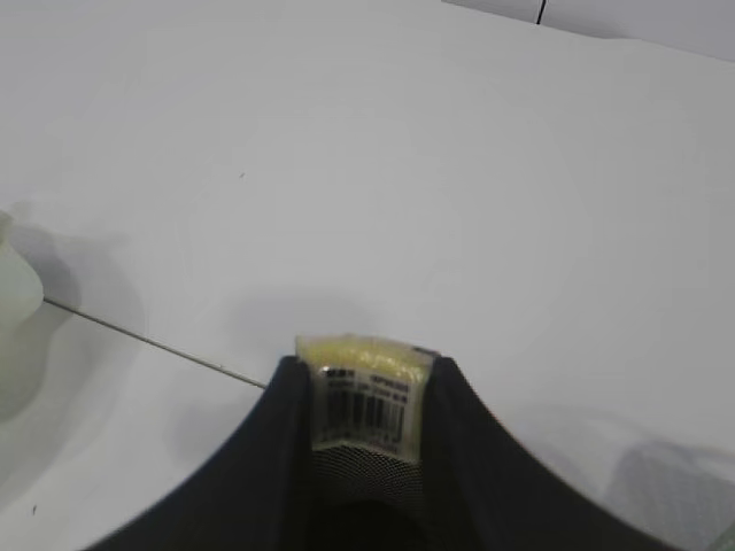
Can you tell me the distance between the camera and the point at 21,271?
33.3 cm

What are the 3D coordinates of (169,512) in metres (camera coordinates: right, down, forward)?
(-0.023, 0.030, 0.067)

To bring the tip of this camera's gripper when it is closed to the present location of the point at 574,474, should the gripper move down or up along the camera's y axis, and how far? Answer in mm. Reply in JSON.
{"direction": "down", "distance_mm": 101}

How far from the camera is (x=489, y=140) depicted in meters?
0.532

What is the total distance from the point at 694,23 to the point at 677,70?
71mm

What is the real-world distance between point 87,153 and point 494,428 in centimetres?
49.1

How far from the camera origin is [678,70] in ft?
2.090

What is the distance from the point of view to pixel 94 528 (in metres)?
0.287

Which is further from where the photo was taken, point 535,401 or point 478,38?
point 478,38

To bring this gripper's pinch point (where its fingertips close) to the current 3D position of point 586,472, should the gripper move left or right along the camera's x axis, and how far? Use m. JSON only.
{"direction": "right", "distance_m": 0.126}

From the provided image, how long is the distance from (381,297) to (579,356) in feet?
0.455

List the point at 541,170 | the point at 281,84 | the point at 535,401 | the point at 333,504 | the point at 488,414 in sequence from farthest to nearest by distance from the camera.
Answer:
the point at 281,84
the point at 541,170
the point at 535,401
the point at 333,504
the point at 488,414

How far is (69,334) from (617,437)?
34.6 centimetres

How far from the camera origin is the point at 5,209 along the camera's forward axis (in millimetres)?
436

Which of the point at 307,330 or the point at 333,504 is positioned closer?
the point at 333,504

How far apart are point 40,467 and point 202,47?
0.458m

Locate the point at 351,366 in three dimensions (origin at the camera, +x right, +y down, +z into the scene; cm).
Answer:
(-0.3, 2.2, 11.0)

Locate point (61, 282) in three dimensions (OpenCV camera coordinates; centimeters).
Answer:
(-21.3, 2.0, 39.3)

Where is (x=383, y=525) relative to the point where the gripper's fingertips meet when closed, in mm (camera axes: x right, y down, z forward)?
(8, 115, 172)

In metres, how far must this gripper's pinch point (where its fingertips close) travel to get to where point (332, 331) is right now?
0.262

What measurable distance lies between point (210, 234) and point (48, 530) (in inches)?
8.57

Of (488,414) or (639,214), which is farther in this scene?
(639,214)

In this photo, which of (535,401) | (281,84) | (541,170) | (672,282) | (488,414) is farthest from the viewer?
(281,84)

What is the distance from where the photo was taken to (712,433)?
347 mm

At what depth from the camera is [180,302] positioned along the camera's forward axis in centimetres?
38.9

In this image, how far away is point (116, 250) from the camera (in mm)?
417

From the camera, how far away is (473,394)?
97mm
